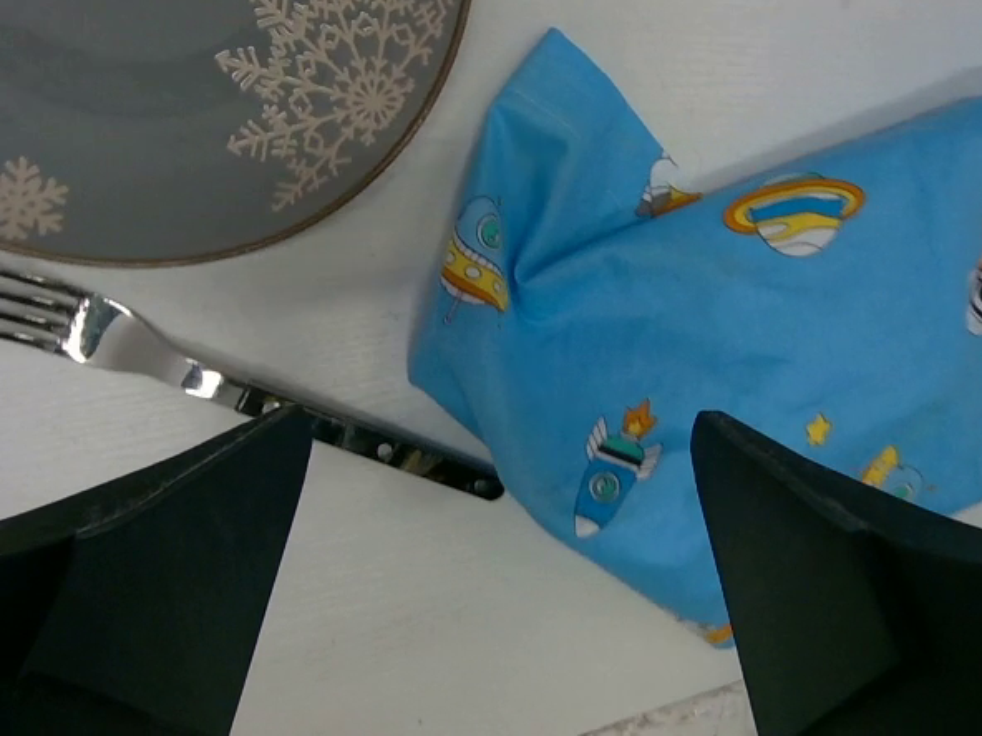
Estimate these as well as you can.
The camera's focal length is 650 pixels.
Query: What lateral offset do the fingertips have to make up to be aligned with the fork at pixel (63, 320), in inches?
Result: left 5.9
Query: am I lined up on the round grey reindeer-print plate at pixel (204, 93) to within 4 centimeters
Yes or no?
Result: No
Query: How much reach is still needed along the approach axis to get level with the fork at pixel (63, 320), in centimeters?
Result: 6.1
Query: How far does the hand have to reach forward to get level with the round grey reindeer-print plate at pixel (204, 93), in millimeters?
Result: 110
